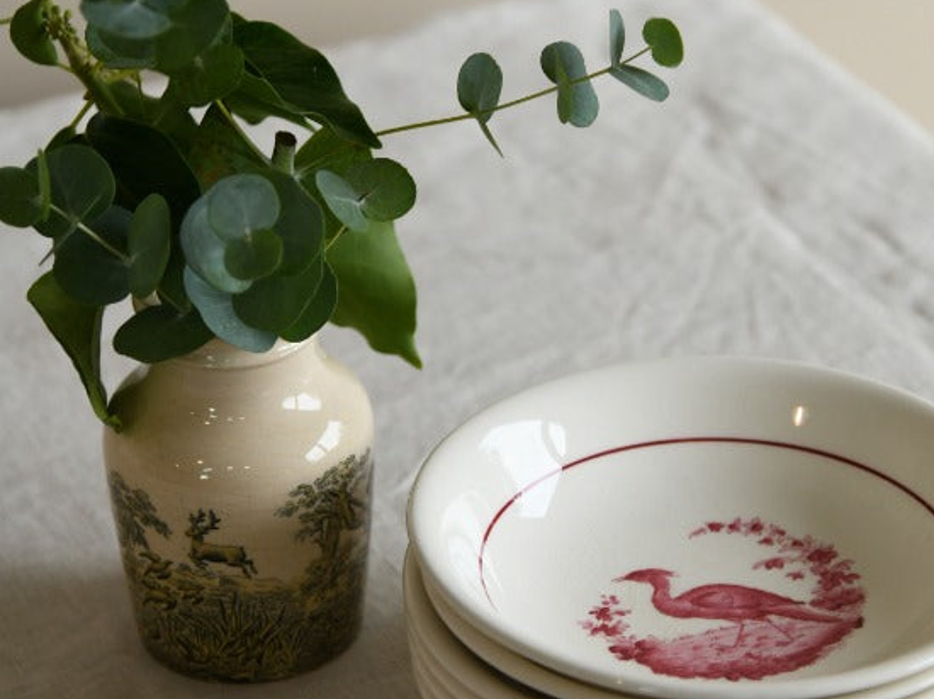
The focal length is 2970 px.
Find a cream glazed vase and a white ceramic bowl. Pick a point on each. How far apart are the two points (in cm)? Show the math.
Cream glazed vase: at (243, 506), depth ≈ 78.3 cm
White ceramic bowl: at (727, 528), depth ≈ 83.7 cm
Difference in the image plane ≈ 13.0 cm
Depth difference = 83.7 − 78.3 = 5.4 cm
Total distance = √(difference in the image plane² + depth difference²) = √(13.0² + 5.4²) = 14.1 cm
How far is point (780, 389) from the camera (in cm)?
85.4
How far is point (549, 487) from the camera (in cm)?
83.2
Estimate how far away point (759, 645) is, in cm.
78.8
